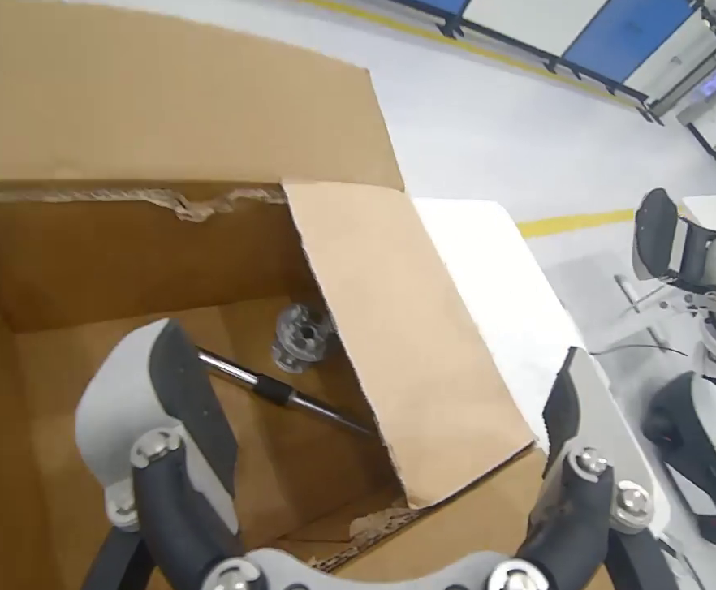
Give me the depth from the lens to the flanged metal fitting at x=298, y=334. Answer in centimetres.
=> about 34.3 centimetres
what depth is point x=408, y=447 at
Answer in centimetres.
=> about 21.7 centimetres
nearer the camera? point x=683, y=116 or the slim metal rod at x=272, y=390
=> the slim metal rod at x=272, y=390
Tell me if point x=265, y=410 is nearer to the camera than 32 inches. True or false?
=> true
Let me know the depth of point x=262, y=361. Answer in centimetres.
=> about 37.5 centimetres
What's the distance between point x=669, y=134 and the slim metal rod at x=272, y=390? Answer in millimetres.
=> about 6222 millimetres
